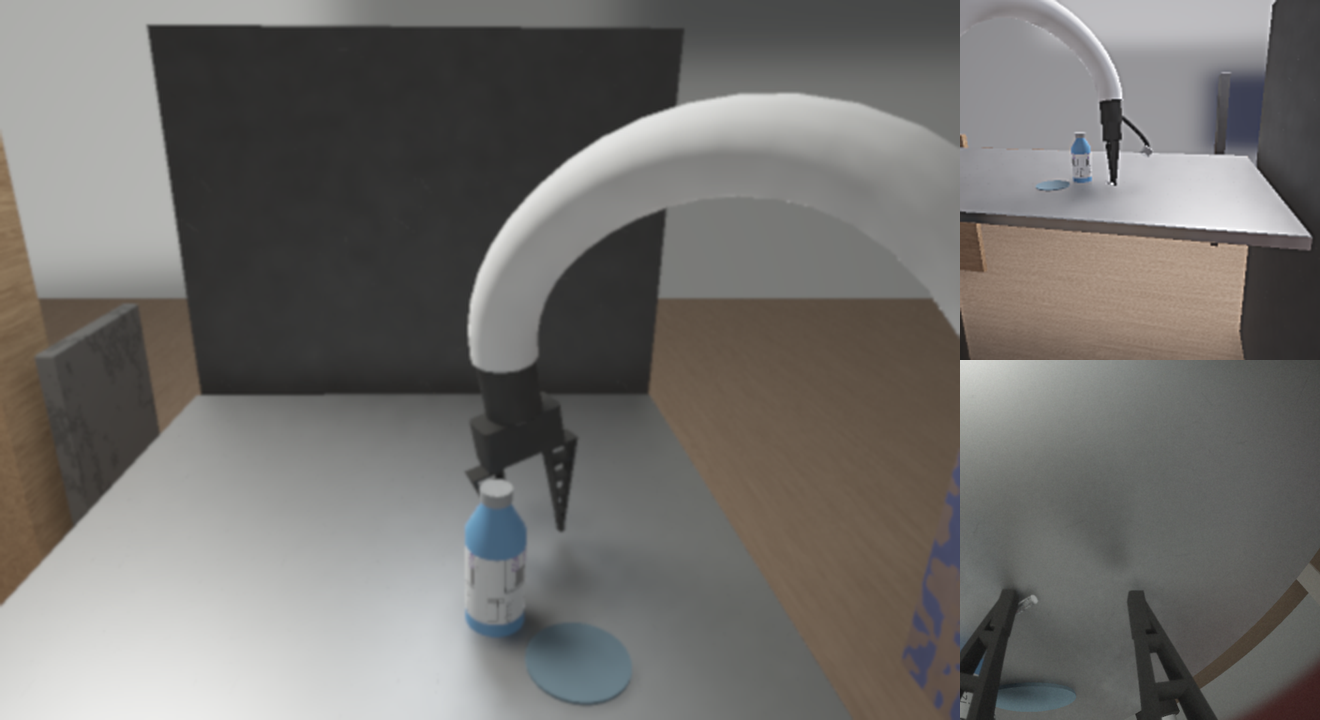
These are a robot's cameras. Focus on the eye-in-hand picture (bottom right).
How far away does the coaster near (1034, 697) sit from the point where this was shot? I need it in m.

0.186 metres.

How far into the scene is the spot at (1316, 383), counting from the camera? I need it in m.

0.097 metres.

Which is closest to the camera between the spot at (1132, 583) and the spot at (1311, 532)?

The spot at (1132, 583).

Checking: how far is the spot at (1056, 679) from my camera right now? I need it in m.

0.179 metres.

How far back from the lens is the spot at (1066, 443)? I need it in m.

0.077 metres.

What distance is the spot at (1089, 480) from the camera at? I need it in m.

0.088 metres.

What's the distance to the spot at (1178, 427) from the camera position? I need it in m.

0.088 metres.

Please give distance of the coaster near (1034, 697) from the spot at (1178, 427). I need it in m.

0.252 metres.

